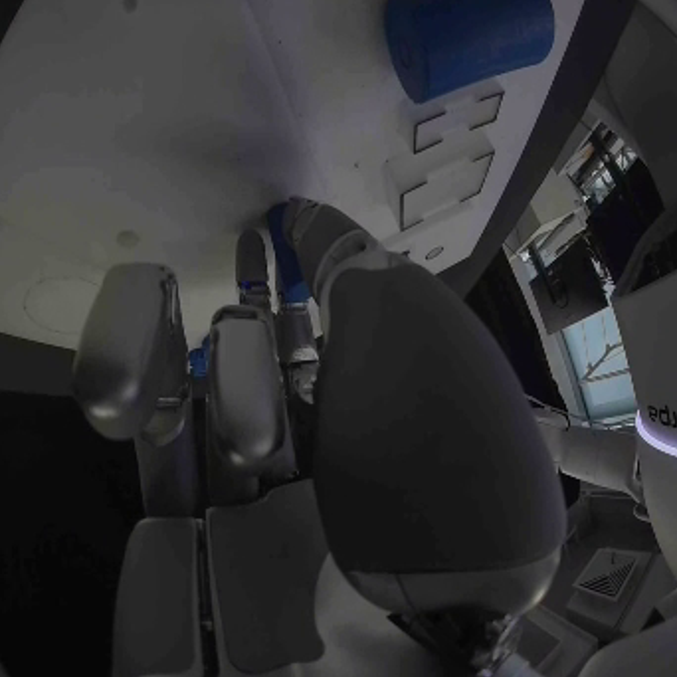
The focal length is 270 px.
- What's the range from the camera to point (260, 202)? In metres, please. Digits only.
= 0.114
- How far away does point (246, 50) sit from the point where this was shot? In metres, please. Digits only.
= 0.058
- Let me know the depth of point (147, 141). In metres, please. Digits only.
= 0.065
- Please determine how far apart point (246, 50) and point (238, 133) are. In metres, please. Digits only.
= 0.026
